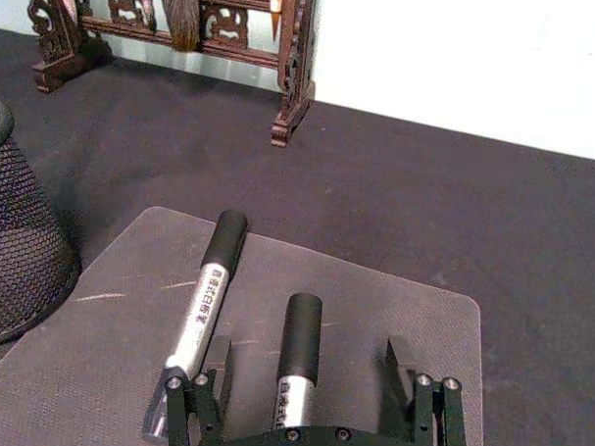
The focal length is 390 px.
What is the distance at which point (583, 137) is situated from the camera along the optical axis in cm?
35.3

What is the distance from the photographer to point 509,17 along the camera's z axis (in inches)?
12.38

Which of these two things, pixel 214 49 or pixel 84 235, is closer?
pixel 84 235

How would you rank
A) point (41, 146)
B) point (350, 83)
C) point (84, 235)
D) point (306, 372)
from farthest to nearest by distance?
point (350, 83), point (41, 146), point (84, 235), point (306, 372)

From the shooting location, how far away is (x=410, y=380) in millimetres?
143

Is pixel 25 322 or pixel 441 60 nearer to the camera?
pixel 25 322

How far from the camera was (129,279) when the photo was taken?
0.744 ft

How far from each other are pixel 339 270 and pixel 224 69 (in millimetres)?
295

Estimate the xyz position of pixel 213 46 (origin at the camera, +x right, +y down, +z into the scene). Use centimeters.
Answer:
(-7.7, -16.2, 35.2)

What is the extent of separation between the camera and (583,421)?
0.189 m

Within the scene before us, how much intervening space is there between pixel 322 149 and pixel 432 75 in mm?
128

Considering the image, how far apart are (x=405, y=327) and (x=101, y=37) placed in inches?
18.37

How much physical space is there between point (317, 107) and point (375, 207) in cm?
16.1

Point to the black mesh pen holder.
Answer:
(11, 226)

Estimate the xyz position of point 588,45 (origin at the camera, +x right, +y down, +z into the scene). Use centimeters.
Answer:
(23.2, -14.2, 31.0)

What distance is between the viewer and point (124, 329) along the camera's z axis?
0.664ft

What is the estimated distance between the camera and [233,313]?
0.704ft

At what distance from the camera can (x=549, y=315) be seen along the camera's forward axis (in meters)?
0.233
